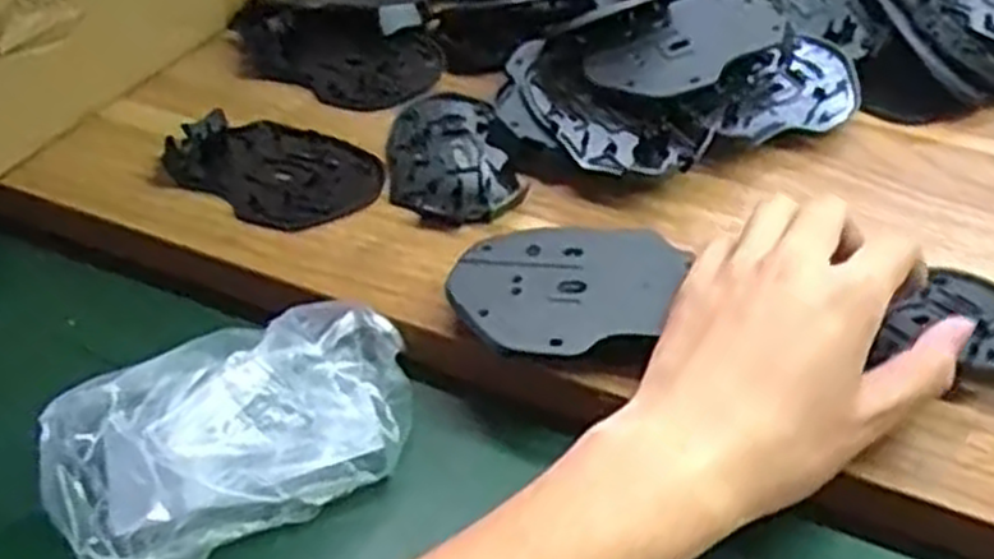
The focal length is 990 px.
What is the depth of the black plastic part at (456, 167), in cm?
53.3
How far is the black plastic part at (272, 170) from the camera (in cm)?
52.5
